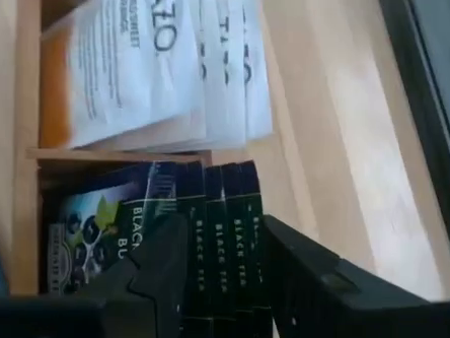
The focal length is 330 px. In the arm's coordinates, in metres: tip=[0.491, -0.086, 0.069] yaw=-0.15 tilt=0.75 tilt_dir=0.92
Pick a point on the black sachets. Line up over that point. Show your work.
Black sachets: pixel (229, 266)
Going straight down, the gripper lands at: (209, 239)
Gap right in the image ≈ 0.007 m
Gap up in the image ≈ -0.009 m
Image right, in the arm's axes = (cos(yaw), sin(yaw)) = (cos(-0.15), sin(-0.15)) = (0.989, -0.149)
Image up, in the arm's axes = (-sin(yaw), cos(yaw)) = (0.149, 0.989)
Move = gap right × image right + gap up × image up = 0.007 × (0.989, -0.149) + (-0.009) × (0.149, 0.989) = (0.006, -0.010) m
Target = tip + move = (0.491, -0.086) + (0.006, -0.010) = (0.497, -0.096) m
Distance to move = √(0.006² + (-0.010)²) = 0.012 m
Lined up before the move (within 0.02 m)? 0.012 < 0.02, so yes
